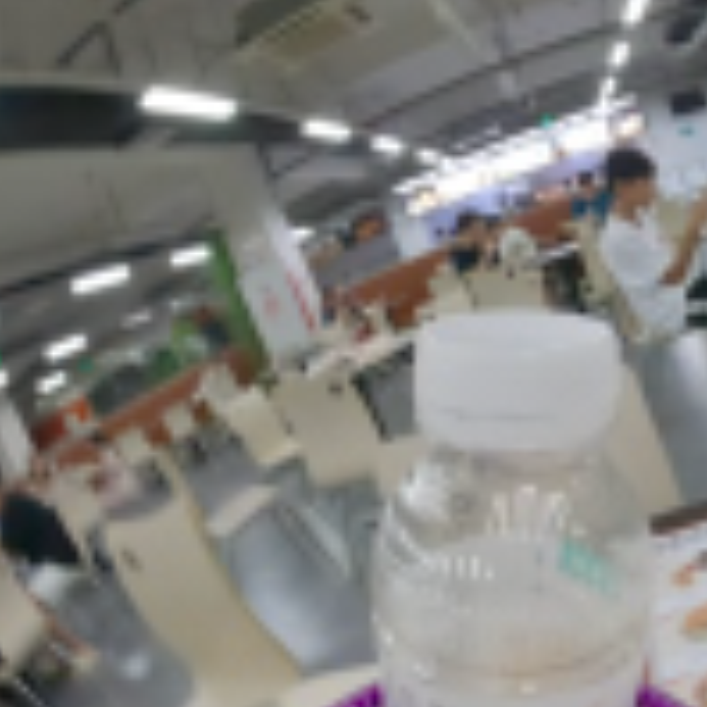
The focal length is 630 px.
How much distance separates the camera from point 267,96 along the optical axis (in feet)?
19.864

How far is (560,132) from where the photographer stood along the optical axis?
23.878ft

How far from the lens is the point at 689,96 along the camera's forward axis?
665.7 centimetres

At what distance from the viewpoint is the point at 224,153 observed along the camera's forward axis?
729.6 cm

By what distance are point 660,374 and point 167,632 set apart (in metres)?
2.957

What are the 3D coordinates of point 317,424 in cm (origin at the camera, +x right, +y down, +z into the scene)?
(-13.5, 25.5, 228.7)

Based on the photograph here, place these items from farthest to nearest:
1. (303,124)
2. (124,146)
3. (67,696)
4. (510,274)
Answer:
(303,124) → (124,146) → (510,274) → (67,696)

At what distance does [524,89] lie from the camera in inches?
290.40

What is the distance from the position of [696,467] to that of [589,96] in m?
6.700

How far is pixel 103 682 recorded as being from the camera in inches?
104.91

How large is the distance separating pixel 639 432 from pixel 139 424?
7238 mm

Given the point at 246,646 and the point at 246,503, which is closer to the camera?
the point at 246,646

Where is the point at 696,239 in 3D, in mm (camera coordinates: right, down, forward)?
(1303, -493, 2162)

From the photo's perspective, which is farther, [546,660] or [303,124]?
[303,124]

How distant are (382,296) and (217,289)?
222.8 centimetres

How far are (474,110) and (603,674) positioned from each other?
27.240ft

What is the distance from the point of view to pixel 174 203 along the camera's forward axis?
24.956 ft

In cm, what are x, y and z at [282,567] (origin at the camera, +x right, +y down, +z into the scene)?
(-44.3, 117.7, 338.4)

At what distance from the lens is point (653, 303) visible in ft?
7.504

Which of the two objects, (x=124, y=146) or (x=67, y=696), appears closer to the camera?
(x=67, y=696)

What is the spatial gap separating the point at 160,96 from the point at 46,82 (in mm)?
992

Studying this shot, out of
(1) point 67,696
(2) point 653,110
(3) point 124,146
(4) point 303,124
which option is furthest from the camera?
(2) point 653,110

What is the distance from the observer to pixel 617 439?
0.677m
